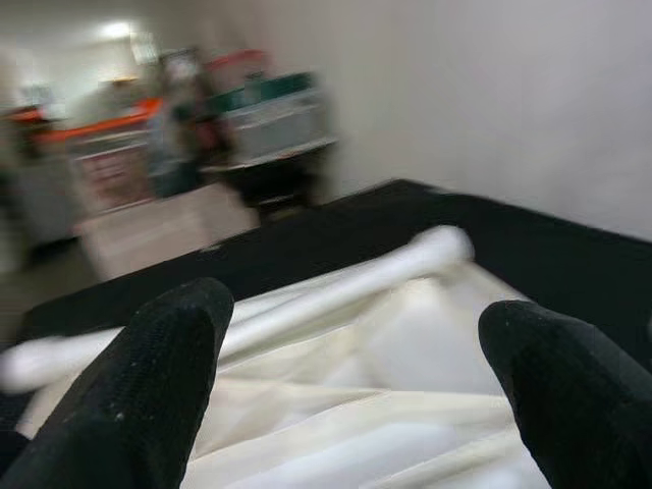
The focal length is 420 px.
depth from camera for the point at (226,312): 9.7 cm
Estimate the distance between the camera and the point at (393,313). 46.1 cm
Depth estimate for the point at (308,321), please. 46.7 cm
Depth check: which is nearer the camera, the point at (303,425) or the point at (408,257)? The point at (303,425)
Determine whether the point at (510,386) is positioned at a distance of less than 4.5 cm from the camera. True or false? False
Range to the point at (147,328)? 7.3 cm
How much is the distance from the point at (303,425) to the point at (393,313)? 16.8 cm
